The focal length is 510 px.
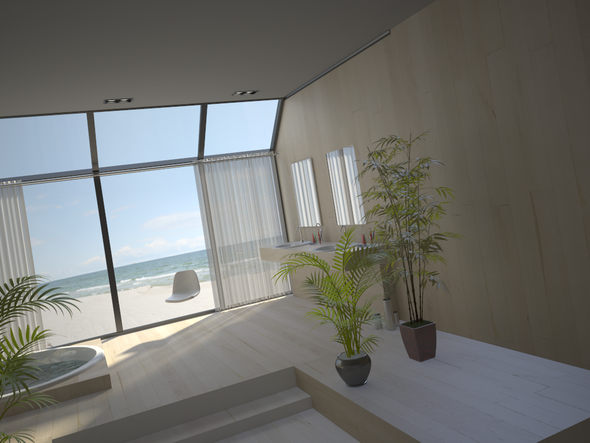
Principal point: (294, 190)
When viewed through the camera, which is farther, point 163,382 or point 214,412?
point 163,382

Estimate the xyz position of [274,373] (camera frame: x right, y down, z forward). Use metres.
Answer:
(-0.17, 1.49, 4.16)

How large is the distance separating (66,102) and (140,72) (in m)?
1.18

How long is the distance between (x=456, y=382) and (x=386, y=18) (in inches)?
114

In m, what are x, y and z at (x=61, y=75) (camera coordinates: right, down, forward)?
(-2.04, -1.01, 4.46)

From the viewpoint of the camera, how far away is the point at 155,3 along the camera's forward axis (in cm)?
329

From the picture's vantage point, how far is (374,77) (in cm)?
497

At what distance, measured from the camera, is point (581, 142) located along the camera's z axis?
309 cm

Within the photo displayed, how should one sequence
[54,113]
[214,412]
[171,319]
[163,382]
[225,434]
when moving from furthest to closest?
1. [171,319]
2. [54,113]
3. [163,382]
4. [214,412]
5. [225,434]

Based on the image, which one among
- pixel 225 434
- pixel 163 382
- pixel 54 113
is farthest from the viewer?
pixel 54 113

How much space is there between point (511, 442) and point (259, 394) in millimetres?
2097

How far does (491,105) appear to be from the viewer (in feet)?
12.1

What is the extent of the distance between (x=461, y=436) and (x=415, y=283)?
7.22 feet

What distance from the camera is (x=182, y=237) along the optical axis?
55.5 ft

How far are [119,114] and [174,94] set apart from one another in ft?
38.3

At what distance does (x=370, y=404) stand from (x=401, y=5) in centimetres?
297

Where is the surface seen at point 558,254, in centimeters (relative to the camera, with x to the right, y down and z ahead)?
(173, 42, 335)

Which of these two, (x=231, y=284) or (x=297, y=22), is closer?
(x=297, y=22)

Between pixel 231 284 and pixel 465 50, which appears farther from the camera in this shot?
pixel 231 284

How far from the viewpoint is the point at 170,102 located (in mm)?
6163

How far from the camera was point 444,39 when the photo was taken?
403 cm

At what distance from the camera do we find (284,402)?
12.9 ft

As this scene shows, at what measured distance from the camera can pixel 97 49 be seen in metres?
3.97
